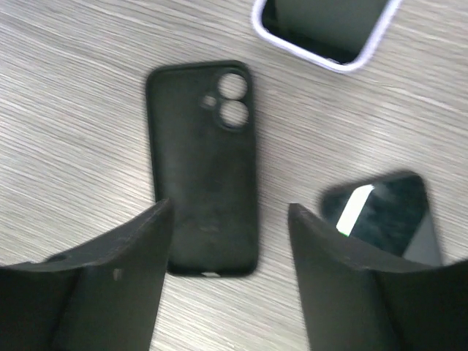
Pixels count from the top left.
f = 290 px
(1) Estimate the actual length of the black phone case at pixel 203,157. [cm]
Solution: 15.3 centimetres
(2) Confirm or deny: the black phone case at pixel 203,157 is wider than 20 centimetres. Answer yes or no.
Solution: no
